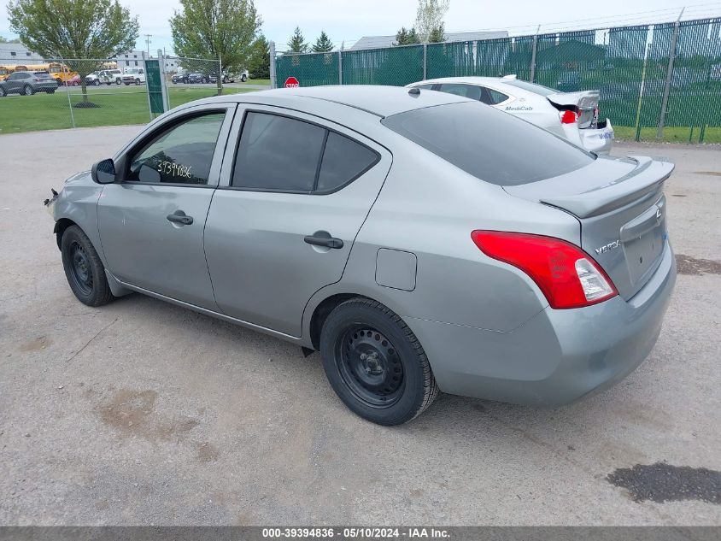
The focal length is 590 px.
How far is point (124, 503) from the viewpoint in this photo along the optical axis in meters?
2.58

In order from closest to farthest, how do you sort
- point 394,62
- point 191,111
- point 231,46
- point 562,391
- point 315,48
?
1. point 562,391
2. point 191,111
3. point 394,62
4. point 231,46
5. point 315,48

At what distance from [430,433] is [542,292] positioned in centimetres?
105

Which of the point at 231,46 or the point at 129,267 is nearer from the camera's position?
the point at 129,267

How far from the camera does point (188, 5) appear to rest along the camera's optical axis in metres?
30.6

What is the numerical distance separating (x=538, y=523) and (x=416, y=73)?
15.6 metres

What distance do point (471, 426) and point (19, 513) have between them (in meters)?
2.12

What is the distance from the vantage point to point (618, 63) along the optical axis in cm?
1376

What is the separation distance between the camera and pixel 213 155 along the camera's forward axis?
11.7 feet

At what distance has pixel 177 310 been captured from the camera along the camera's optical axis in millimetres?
4651

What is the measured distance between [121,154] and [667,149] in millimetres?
11998

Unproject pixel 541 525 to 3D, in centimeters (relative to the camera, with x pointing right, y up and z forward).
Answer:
(73, -103, 239)

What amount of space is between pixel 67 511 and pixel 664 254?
3.13 m

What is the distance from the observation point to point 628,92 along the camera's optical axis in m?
13.9

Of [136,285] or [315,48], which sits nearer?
[136,285]

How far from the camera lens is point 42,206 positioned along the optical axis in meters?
8.33

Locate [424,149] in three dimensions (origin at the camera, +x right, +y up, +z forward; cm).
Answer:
(30, 57, 281)

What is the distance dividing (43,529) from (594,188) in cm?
283

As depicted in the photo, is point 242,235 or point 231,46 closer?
point 242,235

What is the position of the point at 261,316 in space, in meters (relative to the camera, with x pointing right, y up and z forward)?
(-0.57, -0.27, 3.40)

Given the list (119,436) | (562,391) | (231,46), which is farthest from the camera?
(231,46)

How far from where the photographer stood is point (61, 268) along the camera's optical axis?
5.66m

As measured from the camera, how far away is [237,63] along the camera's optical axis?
3039 centimetres
